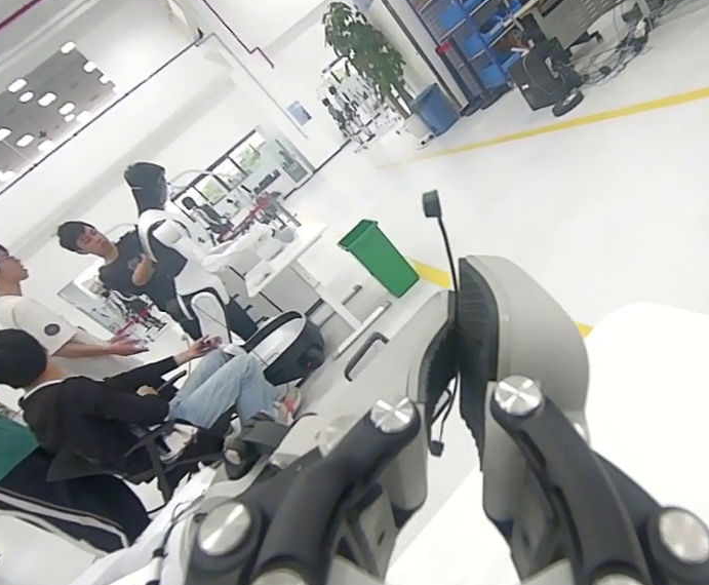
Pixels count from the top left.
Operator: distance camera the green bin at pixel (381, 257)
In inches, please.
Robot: 108.5 in
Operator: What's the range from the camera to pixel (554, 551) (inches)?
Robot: 2.7 in
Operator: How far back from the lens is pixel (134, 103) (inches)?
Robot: 261.7 in
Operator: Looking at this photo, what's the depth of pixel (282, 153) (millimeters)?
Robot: 6654 mm
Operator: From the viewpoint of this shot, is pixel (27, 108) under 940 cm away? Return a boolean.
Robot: True
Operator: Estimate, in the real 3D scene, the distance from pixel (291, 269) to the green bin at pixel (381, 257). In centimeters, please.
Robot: 64.3 cm
